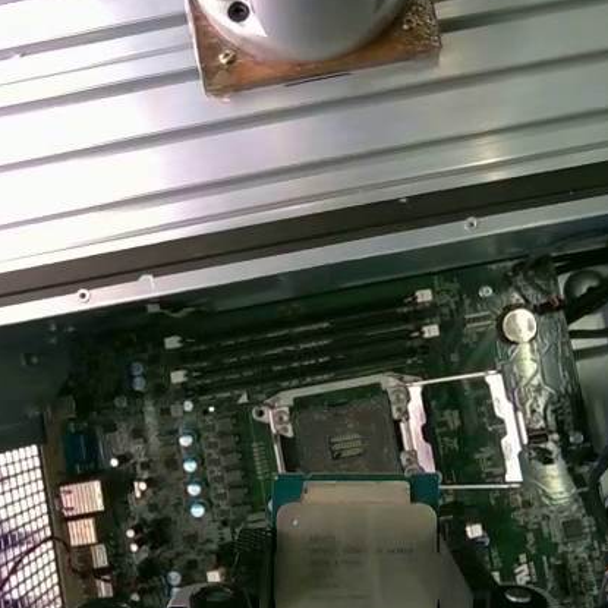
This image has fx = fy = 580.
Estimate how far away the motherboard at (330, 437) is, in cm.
33.9
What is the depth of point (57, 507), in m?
0.315
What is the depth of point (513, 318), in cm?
34.4
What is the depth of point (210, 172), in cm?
38.0
